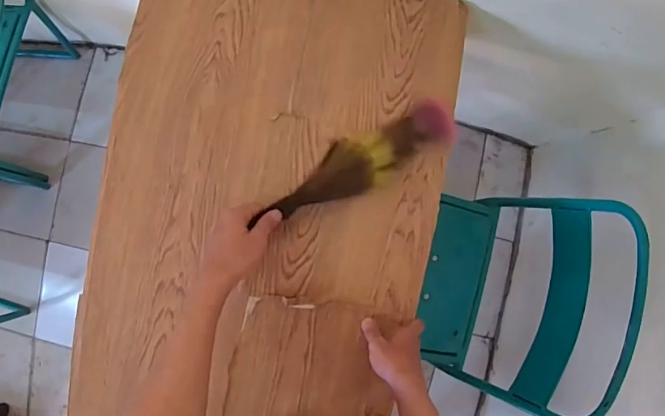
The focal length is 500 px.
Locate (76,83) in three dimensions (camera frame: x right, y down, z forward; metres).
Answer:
(-0.732, -0.385, 1.285)

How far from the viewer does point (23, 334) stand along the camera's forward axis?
1227 mm

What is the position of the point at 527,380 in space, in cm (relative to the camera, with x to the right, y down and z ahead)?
(34.7, 28.9, 78.4)

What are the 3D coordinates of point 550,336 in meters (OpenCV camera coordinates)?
(0.381, 0.209, 0.784)

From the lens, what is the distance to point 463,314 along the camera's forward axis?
0.98 metres

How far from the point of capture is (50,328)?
124.2cm

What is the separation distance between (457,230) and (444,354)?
256 millimetres

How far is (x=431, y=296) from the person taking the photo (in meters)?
0.98

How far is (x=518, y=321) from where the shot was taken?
4.340 feet

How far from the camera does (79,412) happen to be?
61.6cm

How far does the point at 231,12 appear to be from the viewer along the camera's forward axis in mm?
677

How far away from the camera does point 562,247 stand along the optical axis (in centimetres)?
80.6

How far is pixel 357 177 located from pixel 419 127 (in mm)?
112

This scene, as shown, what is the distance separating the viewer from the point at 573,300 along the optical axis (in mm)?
760
